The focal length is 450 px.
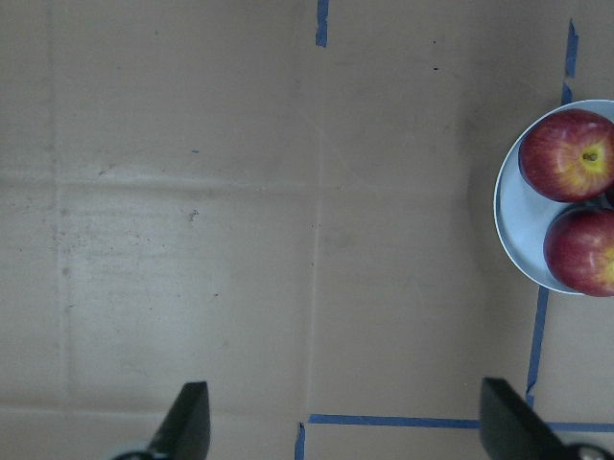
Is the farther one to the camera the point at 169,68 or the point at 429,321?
the point at 429,321

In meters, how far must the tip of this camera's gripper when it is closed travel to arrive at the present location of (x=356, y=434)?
0.345

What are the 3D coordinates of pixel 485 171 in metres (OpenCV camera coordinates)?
(0.171, -0.058, 0.430)

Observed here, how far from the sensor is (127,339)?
1.470ft

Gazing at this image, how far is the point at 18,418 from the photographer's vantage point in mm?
456

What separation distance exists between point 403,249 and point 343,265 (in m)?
0.061

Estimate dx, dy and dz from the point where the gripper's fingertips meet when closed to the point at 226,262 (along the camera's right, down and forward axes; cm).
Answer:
(-9.2, -2.7, 27.8)

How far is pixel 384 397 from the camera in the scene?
1.510 ft

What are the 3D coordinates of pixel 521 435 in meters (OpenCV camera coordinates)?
(0.056, 0.054, 0.116)

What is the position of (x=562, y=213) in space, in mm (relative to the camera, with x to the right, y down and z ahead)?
(245, -18, 428)

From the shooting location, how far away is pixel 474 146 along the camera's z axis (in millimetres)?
426

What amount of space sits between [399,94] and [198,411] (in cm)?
35.9

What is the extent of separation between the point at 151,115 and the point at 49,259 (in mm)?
173

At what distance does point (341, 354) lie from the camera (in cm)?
45.3

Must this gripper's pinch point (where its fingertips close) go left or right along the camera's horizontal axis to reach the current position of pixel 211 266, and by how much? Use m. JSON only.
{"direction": "left", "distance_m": 0.108}

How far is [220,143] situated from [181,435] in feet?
1.115

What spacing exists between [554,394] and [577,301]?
0.101 metres

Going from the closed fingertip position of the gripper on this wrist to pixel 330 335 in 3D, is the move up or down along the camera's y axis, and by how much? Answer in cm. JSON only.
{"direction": "down", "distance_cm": 4.8}

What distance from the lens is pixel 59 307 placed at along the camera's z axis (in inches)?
17.38

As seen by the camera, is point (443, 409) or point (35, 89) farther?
point (443, 409)

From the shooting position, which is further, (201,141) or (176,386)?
(176,386)

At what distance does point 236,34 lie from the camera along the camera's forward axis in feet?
1.345

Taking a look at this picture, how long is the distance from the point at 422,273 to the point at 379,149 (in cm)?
13.0

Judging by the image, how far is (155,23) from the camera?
1.338 feet

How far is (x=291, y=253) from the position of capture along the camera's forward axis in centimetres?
43.9
